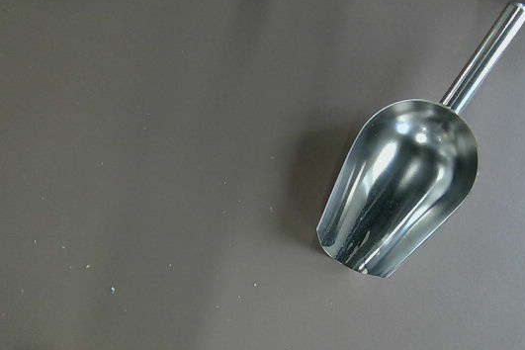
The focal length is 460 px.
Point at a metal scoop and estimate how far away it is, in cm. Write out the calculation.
Location: (407, 173)
Edge pixels: (383, 109), (477, 156)
Span in the image = sqrt((477 - 383)^2 + (156 - 109)^2) = 105 px
Physical span ≈ 7.9 cm
Depth = focal length * physical span / span in the image = 460 * 7.9 / 105 = 34.6 cm
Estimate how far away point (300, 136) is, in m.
0.379
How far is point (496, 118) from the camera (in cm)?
39.2
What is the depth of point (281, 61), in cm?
37.9
